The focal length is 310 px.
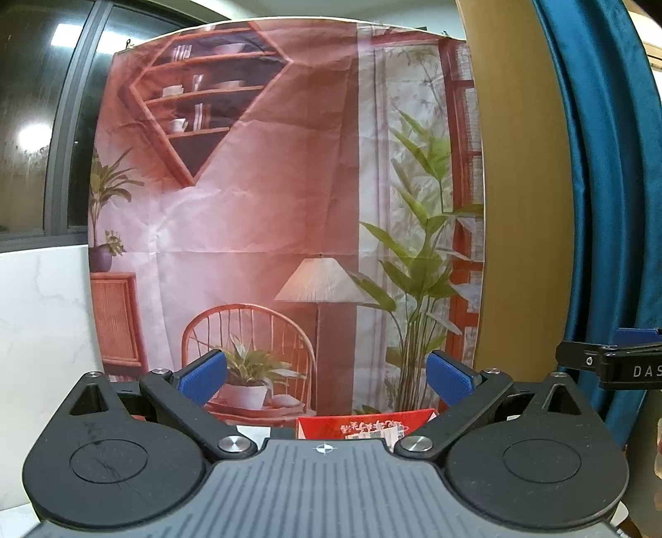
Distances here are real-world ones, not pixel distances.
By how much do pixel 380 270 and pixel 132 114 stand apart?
874 millimetres

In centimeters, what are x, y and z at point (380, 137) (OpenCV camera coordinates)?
(14.9, -37.4, 75.9)

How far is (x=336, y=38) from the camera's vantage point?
70.7 cm

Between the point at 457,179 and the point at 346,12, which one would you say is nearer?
the point at 457,179

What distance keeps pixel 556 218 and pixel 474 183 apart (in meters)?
0.27

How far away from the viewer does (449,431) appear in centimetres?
6.2

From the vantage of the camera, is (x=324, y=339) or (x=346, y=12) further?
(x=346, y=12)

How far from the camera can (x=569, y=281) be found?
655 mm

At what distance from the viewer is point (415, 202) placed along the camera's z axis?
787 mm

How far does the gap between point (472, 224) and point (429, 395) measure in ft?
1.72

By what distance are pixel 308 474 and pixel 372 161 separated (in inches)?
31.69

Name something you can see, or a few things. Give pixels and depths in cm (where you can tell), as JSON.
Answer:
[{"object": "white marble-look wall", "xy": [41, 314]}, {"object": "tan panel", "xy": [521, 186], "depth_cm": 71.4}, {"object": "dark window", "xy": [37, 115]}, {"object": "red box", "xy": [364, 423], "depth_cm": 57.8}, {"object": "blue curtain", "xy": [612, 207]}, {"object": "printed cloth backdrop", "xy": [257, 198], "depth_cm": 76.7}]

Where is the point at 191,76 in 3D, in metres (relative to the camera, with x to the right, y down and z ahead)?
(-0.389, -0.583, 0.694)

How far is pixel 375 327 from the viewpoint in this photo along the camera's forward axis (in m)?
0.83

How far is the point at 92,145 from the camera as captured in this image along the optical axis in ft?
2.99

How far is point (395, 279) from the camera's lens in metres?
0.81

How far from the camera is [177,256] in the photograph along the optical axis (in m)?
0.77

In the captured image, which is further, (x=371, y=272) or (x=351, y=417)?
(x=371, y=272)
